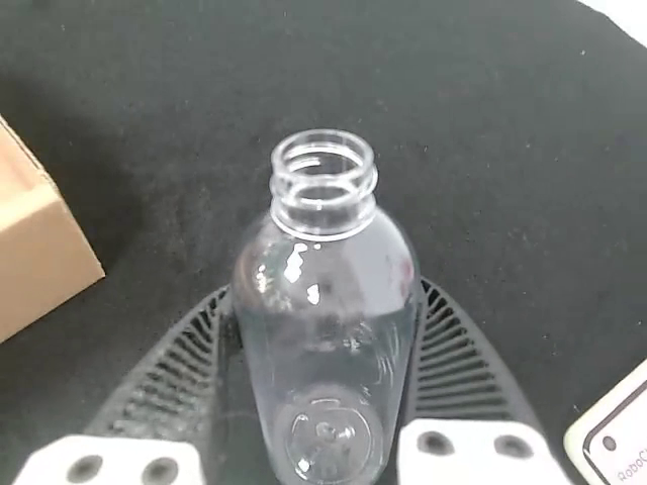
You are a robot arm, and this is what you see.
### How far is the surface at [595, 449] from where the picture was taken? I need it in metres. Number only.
0.162

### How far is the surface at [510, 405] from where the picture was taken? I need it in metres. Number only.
0.086

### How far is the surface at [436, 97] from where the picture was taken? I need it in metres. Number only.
0.254

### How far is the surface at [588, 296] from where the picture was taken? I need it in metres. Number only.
0.197

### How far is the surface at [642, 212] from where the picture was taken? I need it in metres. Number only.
0.224

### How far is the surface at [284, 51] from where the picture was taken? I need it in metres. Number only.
0.261

